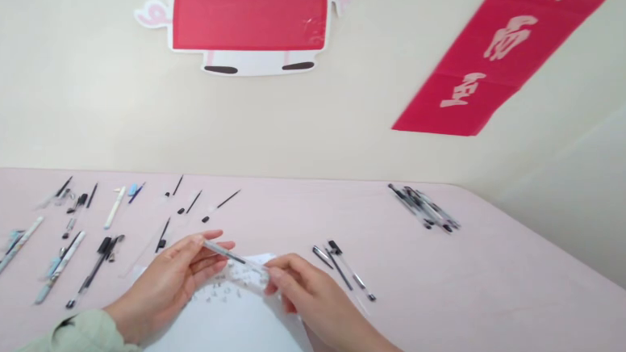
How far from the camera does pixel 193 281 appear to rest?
1.088 feet

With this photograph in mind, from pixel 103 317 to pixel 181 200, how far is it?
267 mm

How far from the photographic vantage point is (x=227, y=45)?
334mm

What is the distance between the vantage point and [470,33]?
484 millimetres

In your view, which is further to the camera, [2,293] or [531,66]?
[531,66]

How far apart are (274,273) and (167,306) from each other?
128 mm

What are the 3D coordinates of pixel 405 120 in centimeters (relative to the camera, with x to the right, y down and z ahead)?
(18.5, -16.2, 60.9)

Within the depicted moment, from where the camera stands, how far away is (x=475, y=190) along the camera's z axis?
87.9 centimetres

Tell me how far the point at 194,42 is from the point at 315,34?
0.613 ft

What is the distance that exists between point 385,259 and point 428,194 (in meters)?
0.324

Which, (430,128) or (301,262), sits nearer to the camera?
(301,262)

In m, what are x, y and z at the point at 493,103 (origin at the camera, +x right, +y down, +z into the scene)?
(0.359, -0.210, 0.647)

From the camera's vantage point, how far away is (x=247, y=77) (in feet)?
1.321

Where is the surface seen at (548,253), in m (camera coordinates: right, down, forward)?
(0.436, 0.189, 0.706)

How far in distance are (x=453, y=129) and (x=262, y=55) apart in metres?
0.494

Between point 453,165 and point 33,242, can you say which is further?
point 453,165

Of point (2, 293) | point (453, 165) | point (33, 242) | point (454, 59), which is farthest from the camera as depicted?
point (453, 165)

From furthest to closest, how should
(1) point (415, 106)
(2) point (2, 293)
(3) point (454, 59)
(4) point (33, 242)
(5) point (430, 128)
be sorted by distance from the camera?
(5) point (430, 128)
(1) point (415, 106)
(3) point (454, 59)
(4) point (33, 242)
(2) point (2, 293)

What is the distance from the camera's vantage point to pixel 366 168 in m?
0.711

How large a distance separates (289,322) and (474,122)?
638mm

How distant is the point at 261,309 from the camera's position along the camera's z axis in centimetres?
35.7

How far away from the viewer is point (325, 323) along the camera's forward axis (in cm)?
30.6

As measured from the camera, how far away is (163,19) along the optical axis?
0.273 meters
